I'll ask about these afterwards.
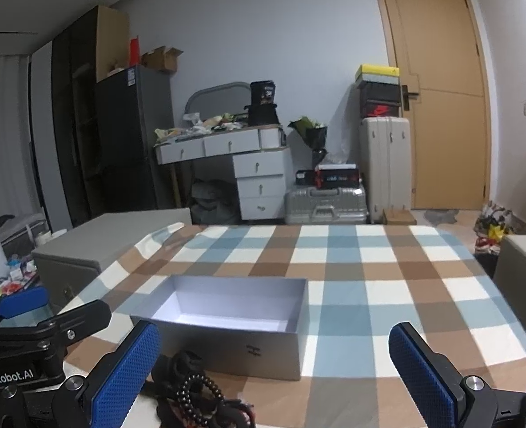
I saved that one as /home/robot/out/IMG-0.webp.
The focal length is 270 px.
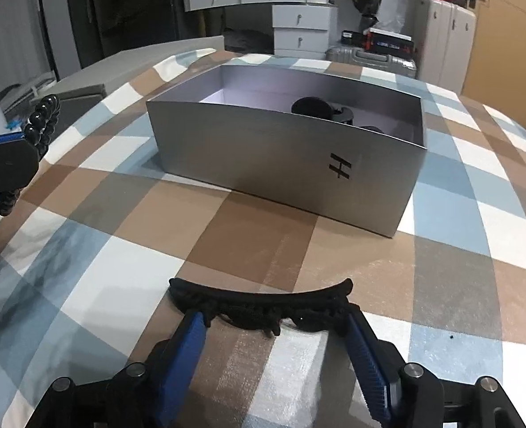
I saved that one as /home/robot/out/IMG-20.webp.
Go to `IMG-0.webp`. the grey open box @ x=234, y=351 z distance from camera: 0.23 m.
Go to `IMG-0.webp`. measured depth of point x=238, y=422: 0.15 m.
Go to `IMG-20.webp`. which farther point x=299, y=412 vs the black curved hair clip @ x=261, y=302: The black curved hair clip @ x=261, y=302.
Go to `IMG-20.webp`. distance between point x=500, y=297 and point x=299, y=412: 0.14 m.
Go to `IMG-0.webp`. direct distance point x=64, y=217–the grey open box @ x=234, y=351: 3.14 m.
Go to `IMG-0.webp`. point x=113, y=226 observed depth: 0.72 m.
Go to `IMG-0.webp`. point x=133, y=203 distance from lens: 2.10 m.
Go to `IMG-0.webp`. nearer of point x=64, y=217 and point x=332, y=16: Point x=332, y=16.
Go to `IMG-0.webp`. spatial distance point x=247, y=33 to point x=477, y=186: 2.30 m.
